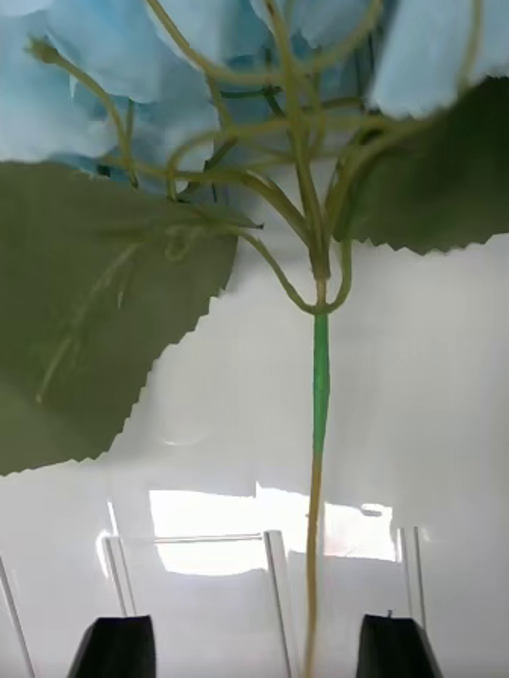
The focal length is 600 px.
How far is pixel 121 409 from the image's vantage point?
0.534 ft

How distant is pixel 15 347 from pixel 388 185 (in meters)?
0.102

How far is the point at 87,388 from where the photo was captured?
0.498ft

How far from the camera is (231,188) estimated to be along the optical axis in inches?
6.90

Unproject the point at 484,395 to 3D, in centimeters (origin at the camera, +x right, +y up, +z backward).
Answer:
(7.2, -1.8, -18.6)

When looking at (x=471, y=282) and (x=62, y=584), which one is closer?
(x=471, y=282)

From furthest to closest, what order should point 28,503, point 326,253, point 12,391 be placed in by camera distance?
point 28,503, point 326,253, point 12,391

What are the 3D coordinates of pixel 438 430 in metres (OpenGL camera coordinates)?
(0.059, -0.030, -0.191)

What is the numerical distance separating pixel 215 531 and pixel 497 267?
130mm

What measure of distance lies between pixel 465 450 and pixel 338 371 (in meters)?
0.048

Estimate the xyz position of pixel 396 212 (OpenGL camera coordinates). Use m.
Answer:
(0.039, 0.035, -0.162)

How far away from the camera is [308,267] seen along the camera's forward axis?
184mm

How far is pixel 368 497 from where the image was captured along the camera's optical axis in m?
0.200

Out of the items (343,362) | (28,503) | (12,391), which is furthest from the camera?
(28,503)

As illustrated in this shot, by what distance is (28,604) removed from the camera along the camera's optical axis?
234 mm

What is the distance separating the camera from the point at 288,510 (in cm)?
20.6

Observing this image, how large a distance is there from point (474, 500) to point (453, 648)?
59 millimetres

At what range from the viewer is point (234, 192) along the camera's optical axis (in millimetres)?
177

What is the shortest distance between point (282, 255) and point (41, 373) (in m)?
0.080

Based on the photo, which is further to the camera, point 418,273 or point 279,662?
point 279,662

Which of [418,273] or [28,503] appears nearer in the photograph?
[418,273]

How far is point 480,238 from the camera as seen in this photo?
17.1 cm
